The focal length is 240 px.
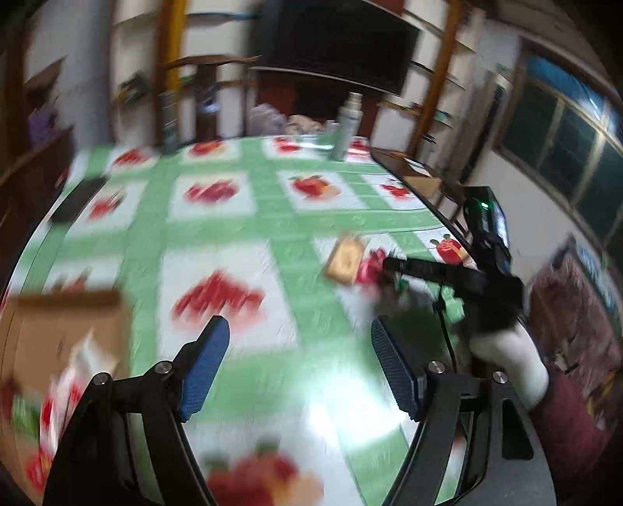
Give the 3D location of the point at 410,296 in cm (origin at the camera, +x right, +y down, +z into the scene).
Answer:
(14.2, 5.3, 28.1)

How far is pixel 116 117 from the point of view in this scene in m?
0.90

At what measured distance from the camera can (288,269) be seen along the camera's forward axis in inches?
11.06

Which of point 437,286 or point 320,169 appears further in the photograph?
point 320,169

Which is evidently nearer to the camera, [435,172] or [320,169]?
[320,169]

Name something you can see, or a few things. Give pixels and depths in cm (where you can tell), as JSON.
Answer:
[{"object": "biscuit packet", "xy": [347, 259], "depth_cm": 29.6}, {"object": "cardboard box", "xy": [58, 335]}]

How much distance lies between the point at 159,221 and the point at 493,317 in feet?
1.32

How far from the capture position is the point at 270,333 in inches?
8.65

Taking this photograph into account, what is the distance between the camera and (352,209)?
0.40 m

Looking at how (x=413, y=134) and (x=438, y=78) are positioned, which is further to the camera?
(x=413, y=134)

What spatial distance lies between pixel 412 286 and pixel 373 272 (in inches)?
2.30

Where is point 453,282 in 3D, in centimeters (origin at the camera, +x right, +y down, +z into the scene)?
(12.7, 2.2, 16.9)

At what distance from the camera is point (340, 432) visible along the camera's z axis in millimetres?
160

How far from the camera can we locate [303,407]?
17.3cm

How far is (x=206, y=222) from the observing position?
31.6cm

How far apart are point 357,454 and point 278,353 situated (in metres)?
0.12

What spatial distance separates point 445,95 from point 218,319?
2705 mm

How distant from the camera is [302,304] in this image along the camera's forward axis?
0.25 meters
